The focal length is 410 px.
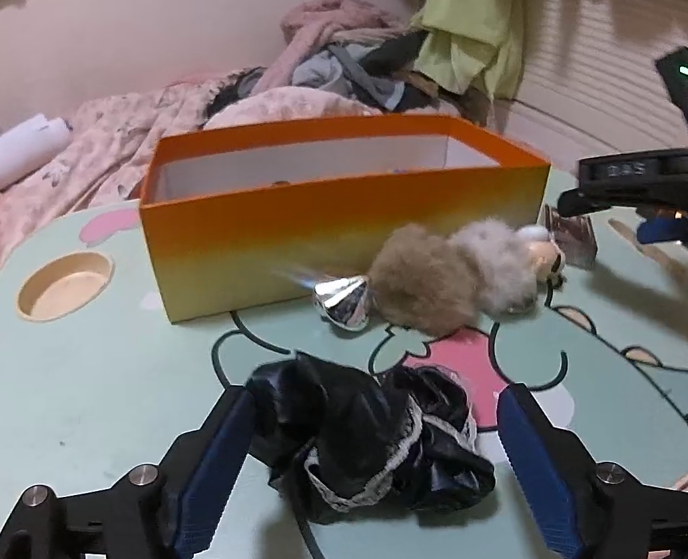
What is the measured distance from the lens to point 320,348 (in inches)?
7.99

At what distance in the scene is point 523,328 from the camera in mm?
214

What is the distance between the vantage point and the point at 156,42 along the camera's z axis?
111.8 cm

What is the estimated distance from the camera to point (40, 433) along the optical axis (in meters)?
0.147

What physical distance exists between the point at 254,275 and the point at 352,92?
944 millimetres

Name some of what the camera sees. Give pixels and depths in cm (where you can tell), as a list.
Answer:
- mint lap table [77,397]: 16.7 cm
- black lace-trimmed scrunchie [377,444]
- orange open box [337,220]: 20.8 cm

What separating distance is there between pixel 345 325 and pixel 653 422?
17.1 cm

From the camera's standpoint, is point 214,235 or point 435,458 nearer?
point 435,458

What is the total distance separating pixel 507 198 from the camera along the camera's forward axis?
239 millimetres

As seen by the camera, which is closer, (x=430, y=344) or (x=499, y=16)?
(x=430, y=344)

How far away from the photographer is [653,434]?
14.8 centimetres

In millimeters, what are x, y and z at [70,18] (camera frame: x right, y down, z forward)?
(-945, -858, 933)

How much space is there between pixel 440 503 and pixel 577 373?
11.5 centimetres

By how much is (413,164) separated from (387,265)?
177mm

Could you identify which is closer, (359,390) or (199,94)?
(359,390)

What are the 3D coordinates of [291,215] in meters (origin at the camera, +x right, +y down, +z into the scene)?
(-0.026, -0.031, 0.199)

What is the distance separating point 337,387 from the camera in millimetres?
120

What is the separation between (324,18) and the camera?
114.4 centimetres
